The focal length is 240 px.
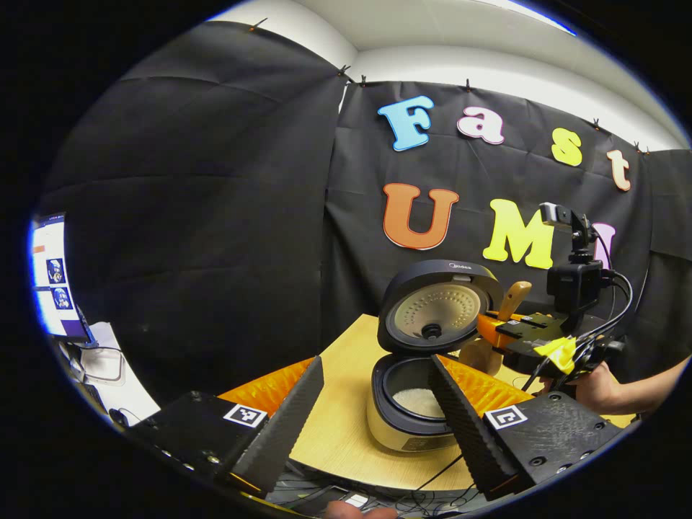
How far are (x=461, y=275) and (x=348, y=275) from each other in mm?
732

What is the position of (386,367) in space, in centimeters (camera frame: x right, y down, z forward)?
(6.8, 22.9, 38.1)

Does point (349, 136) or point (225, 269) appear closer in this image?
point (225, 269)

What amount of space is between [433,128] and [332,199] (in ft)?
1.900

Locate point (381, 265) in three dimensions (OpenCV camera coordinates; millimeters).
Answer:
(148, 29, 950)

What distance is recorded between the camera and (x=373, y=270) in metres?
0.962

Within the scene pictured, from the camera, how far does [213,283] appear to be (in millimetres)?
684

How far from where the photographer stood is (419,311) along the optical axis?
0.377 metres

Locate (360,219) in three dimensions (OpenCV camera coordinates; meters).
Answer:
(0.059, -0.192, 0.955)

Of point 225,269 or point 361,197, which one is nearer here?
point 225,269

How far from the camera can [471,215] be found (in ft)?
2.635

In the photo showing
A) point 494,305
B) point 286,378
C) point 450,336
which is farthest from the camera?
point 450,336

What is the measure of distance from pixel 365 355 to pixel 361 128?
1049 mm

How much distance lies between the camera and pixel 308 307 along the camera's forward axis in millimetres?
1009

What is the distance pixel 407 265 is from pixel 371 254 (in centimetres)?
15.9

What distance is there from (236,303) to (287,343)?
33.7cm

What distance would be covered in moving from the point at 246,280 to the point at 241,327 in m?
0.207

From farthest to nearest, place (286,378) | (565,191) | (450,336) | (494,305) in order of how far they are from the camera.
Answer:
(565,191) → (450,336) → (494,305) → (286,378)

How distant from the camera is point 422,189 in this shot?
862 millimetres

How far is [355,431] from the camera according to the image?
0.328 metres

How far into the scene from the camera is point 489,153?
728 millimetres

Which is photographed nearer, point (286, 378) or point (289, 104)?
point (286, 378)

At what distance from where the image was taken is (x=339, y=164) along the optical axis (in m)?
0.952
